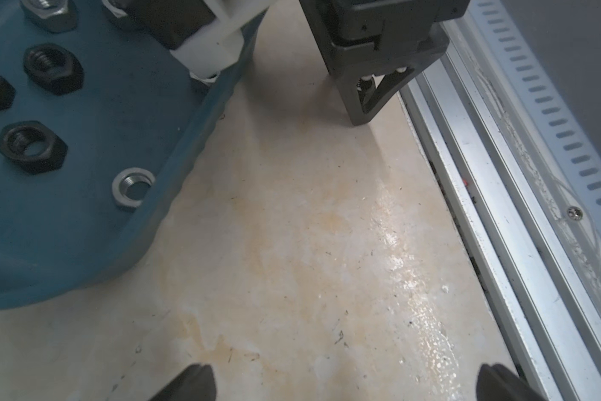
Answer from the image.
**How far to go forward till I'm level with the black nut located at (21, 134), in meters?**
0.112 meters

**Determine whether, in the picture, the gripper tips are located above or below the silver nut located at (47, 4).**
below

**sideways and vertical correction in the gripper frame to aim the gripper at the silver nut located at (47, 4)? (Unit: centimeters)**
left: 20.2 centimeters; up: 11.7 centimeters

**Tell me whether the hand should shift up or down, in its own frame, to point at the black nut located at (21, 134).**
up

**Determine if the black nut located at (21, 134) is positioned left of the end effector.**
yes

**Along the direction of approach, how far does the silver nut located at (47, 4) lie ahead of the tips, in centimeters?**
17.7 centimeters

